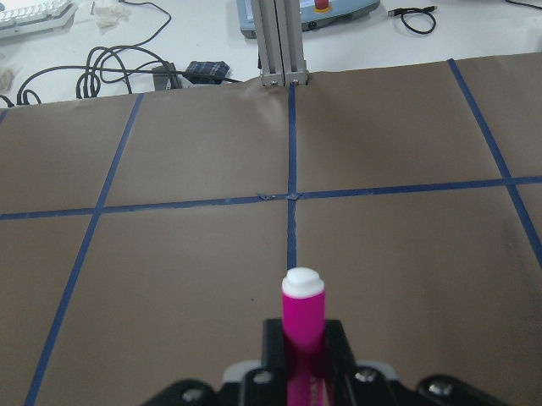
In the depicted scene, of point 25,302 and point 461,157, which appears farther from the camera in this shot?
point 461,157

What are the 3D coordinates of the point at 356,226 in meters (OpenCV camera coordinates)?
(0.091, 0.025, 0.430)

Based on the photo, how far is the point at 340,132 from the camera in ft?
1.715

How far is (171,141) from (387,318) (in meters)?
0.370

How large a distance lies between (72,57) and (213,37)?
0.336 m

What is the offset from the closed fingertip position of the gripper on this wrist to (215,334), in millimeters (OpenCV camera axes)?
(-67, 69, 217)

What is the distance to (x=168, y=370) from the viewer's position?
363 mm

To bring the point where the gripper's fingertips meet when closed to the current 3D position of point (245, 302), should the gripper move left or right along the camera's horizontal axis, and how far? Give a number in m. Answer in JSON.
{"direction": "left", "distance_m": 0.039}

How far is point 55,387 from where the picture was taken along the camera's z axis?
0.367 m

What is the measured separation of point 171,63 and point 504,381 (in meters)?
0.725

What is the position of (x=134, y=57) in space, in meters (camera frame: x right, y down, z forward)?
(-0.297, -0.313, 0.844)

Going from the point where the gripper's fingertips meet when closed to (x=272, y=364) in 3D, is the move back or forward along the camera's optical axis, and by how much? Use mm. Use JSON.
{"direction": "back", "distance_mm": 37}

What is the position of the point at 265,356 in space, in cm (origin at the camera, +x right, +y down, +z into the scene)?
(-0.2, 5.0, 12.8)

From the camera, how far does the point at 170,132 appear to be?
22.46 inches

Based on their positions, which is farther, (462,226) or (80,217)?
(80,217)

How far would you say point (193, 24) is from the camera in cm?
90.6

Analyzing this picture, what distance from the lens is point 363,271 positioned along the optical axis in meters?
0.396

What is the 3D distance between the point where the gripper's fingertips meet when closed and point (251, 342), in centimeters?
22.3

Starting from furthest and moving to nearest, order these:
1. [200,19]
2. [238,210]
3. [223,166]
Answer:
[200,19], [223,166], [238,210]

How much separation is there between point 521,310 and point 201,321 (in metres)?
0.296

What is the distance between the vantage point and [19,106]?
67.0 cm

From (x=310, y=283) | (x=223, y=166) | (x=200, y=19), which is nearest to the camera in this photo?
(x=310, y=283)

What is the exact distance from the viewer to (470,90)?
1.767ft

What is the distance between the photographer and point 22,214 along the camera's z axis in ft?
1.676

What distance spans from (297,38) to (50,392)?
50.7 centimetres

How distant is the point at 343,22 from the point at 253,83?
336 millimetres

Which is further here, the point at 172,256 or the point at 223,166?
the point at 223,166
